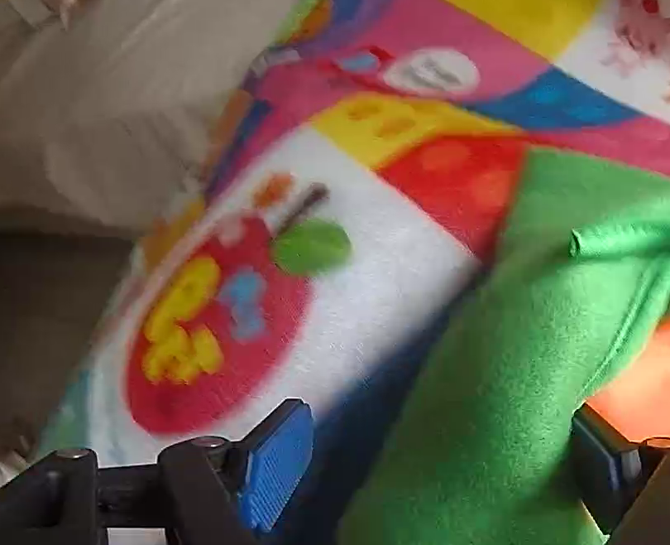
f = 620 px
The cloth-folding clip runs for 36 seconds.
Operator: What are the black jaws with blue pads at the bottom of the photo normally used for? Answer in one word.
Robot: gripping
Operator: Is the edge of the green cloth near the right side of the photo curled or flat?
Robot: curled
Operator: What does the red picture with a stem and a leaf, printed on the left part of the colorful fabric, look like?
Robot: an apple
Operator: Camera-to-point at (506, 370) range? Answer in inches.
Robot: 5.7
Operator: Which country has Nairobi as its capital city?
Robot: Kenya
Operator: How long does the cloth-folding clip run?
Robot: 36 seconds
